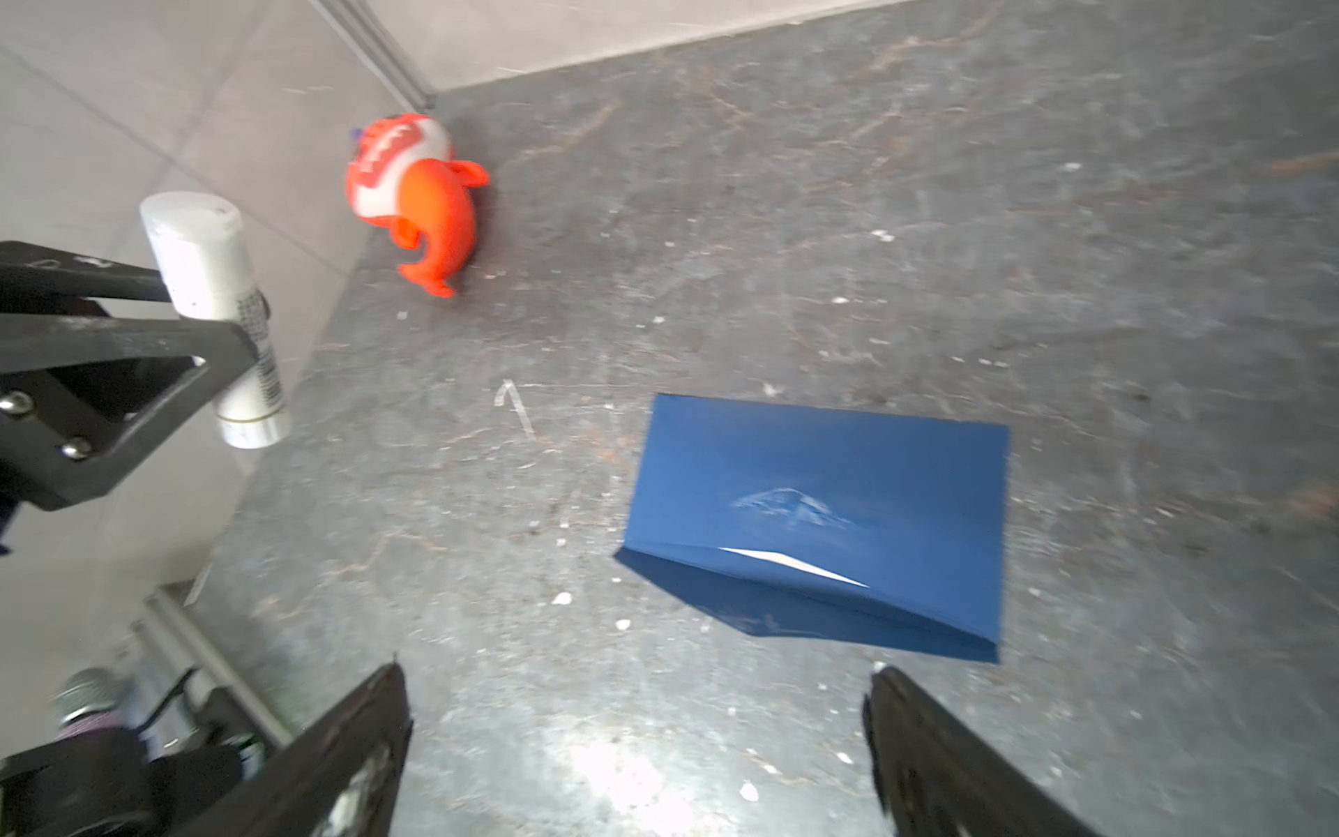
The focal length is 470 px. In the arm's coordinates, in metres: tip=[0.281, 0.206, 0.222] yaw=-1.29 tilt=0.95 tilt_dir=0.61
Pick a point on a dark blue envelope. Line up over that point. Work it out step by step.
Dark blue envelope: at (819, 500)
Where the gripper would land: (783, 652)
Gap right in the image ≈ 0.032 m
Gap up in the image ≈ 0.080 m
Image right, in the arm's axes = (cos(yaw), sin(yaw)) = (cos(-1.29), sin(-1.29)) = (0.277, -0.961)
Image up, in the arm's axes = (-sin(yaw), cos(yaw)) = (0.961, 0.277)
Move = gap right · image right + gap up · image up = 0.032 · (0.277, -0.961) + 0.080 · (0.961, 0.277) = (0.086, -0.009) m
Target = tip + move = (0.281, 0.206) + (0.086, -0.009) = (0.367, 0.197) m
Length of the move = √(0.086² + (-0.009)²) = 0.086 m
Lined up before moving (within 0.02 m)? 0.086 ≥ 0.02, so no
